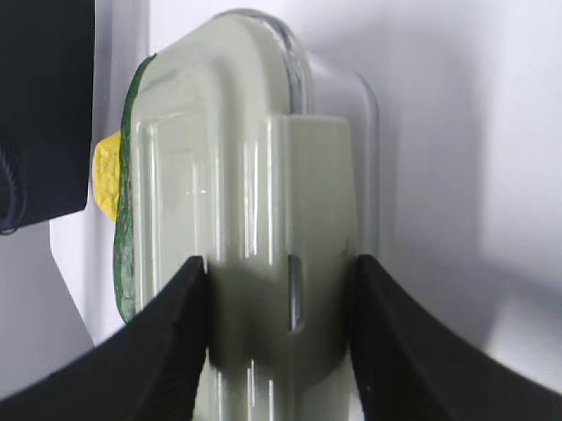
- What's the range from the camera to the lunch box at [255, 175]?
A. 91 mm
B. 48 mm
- A. 91 mm
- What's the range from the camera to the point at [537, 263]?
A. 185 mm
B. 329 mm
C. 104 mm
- C. 104 mm
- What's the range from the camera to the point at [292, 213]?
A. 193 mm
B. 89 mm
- B. 89 mm
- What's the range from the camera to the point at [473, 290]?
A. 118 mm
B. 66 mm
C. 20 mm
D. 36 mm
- A. 118 mm
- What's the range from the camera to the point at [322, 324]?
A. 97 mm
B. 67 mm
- A. 97 mm
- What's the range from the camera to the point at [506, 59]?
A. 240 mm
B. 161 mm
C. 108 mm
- C. 108 mm
